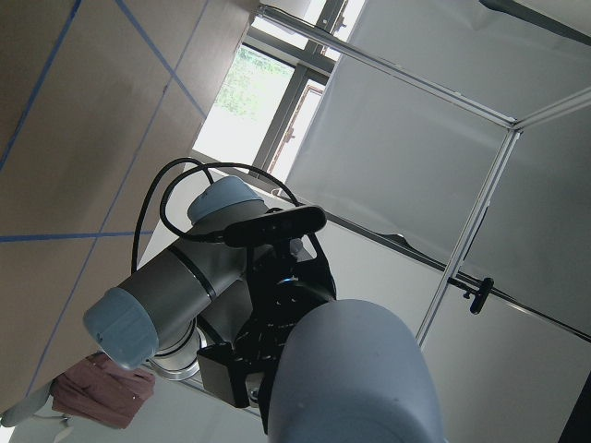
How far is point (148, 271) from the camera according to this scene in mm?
424

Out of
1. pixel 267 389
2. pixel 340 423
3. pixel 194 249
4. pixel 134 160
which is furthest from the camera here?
pixel 134 160

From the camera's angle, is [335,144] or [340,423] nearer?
[340,423]

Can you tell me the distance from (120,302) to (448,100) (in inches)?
48.96

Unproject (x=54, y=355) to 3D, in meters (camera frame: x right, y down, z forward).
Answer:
(-0.503, 0.277, 0.891)

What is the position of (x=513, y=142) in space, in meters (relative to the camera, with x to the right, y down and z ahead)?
(0.654, -0.242, 1.283)

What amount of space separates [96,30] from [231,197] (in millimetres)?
358

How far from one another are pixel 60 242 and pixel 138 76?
335mm

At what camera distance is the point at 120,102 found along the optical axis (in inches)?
30.28

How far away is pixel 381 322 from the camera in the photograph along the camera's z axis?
221 mm

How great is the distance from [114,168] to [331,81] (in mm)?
1224

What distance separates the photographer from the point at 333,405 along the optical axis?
0.171m

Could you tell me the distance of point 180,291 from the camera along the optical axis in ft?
1.357

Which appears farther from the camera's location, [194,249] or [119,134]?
[119,134]

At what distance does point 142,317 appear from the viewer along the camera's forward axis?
1.287ft

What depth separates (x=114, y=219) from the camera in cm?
90.0

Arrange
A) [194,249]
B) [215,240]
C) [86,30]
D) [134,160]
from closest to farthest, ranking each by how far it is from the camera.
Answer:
[215,240] < [194,249] < [86,30] < [134,160]

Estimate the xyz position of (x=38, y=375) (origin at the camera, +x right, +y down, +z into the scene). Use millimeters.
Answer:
(-527, 312, 875)

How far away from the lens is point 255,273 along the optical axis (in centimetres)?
37.5

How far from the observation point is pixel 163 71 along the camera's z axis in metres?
0.852

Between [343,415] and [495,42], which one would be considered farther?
[495,42]

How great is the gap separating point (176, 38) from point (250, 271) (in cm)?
64.7
